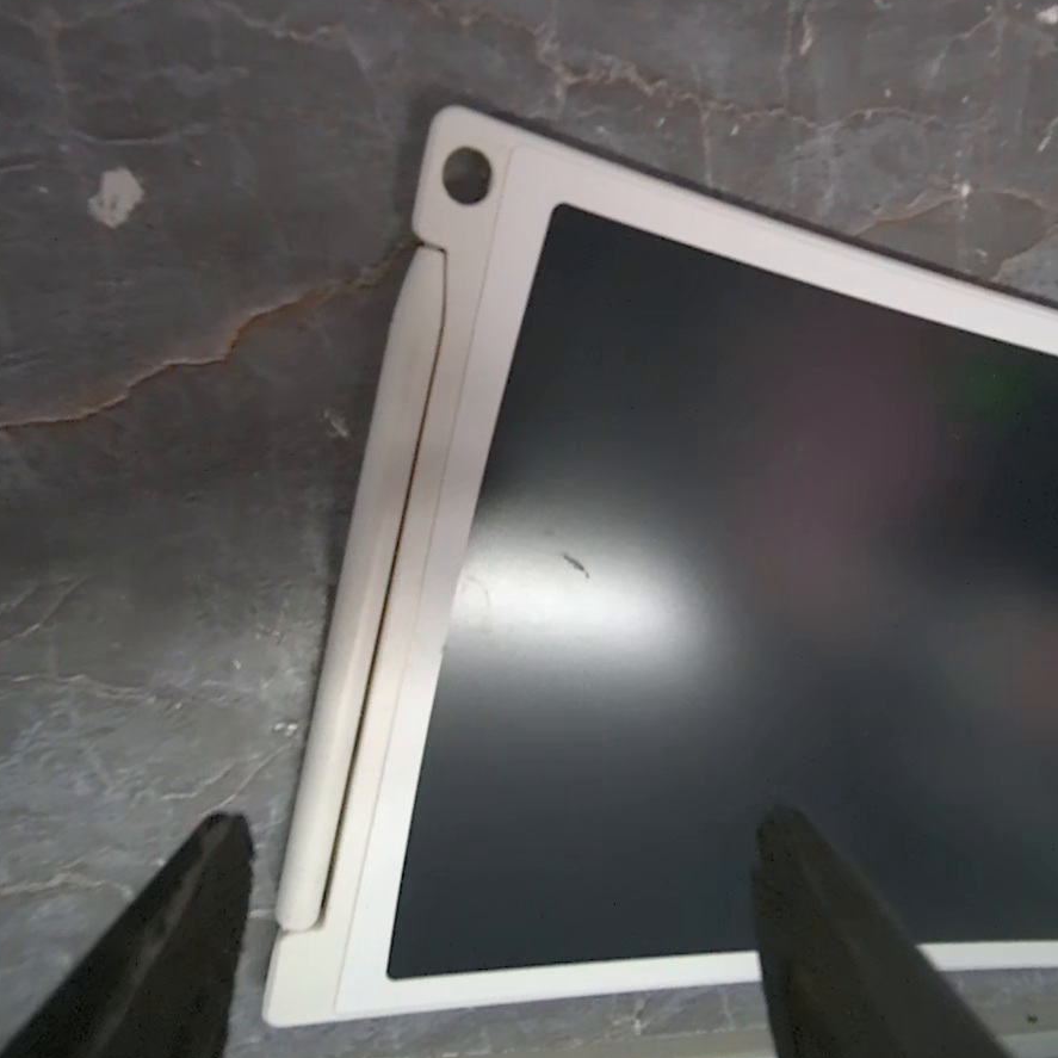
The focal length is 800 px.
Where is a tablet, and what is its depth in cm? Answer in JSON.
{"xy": [834, 533], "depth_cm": 16.5}
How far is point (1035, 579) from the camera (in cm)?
18.2
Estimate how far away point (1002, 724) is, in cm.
18.9
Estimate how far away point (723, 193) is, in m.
0.144
